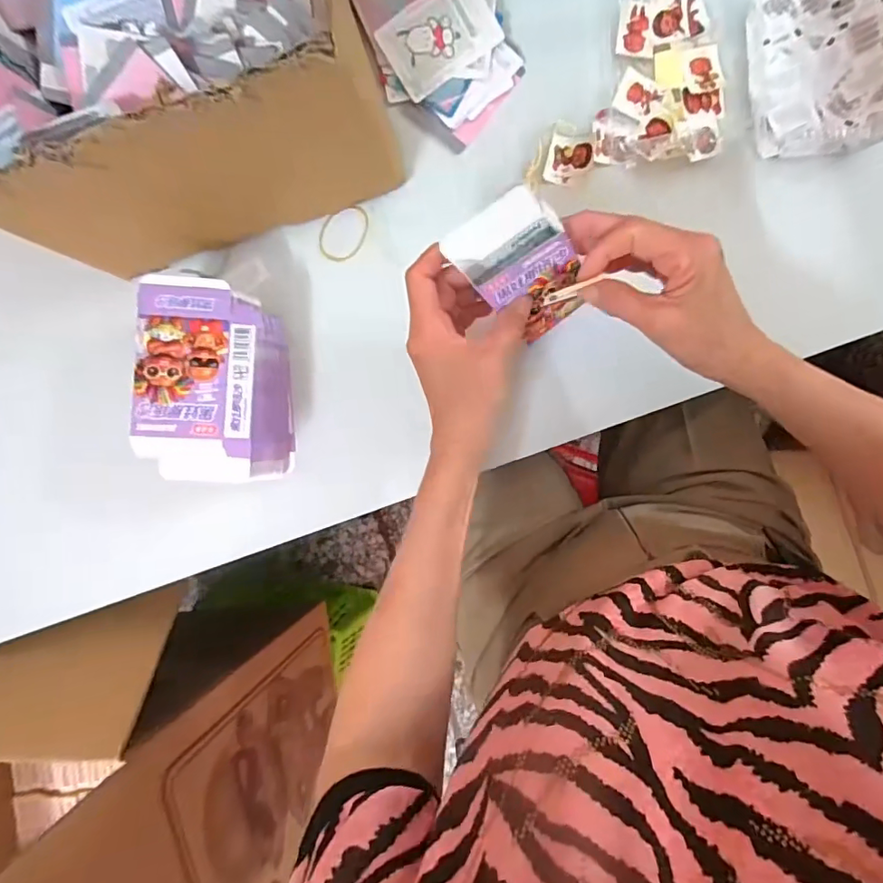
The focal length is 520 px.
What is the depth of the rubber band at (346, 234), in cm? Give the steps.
Endpoints: (345, 208), (345, 262)
Actual size ≈ 4.5 cm
Apparent size = 262 − 208 = 54 px
Depth = focal length × actual size / apparent size = 520 × 4.5 / 54 = 43.3 cm
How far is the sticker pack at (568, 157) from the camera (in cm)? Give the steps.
Endpoints: (561, 122), (561, 184)
Actual size ≈ 5.0 cm
Apparent size = 184 − 122 = 62 px
Depth = focal length × actual size / apparent size = 520 × 5.0 / 62 = 41.9 cm
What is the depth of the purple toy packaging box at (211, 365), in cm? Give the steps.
Endpoints: (211, 279), (211, 483)
Actual size ≈ 16.2 cm
Apparent size = 483 − 279 = 204 px
Depth = focal length × actual size / apparent size = 520 × 16.2 / 204 = 41.3 cm
